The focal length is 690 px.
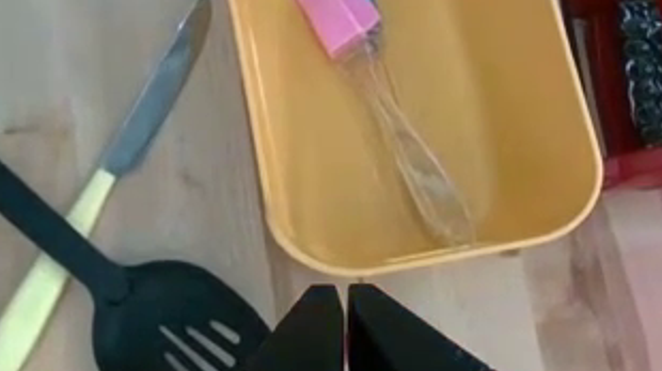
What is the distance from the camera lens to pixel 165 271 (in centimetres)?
32.9

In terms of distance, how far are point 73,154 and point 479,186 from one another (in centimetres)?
20.7

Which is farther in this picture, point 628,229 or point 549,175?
point 628,229

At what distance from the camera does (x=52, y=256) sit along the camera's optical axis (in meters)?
0.314

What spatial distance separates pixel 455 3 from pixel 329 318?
0.318 m

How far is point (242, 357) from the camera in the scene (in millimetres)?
322

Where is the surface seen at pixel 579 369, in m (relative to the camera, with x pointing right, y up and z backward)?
(0.127, -0.095, -0.362)

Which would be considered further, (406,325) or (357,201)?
(357,201)

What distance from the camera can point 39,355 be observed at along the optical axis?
318 millimetres

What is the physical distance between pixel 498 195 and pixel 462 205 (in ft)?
0.065

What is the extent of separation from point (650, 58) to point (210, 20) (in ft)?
0.731

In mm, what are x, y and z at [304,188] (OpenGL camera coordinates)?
(-14, -2, -354)

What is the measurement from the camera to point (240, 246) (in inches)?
13.62

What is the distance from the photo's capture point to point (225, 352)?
1.061 ft

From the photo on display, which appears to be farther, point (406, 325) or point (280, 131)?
point (280, 131)

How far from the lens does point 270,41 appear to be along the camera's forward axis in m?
0.368

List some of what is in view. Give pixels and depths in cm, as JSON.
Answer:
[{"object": "spatula", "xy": [169, 335], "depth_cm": 32.3}]

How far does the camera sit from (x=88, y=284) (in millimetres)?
317
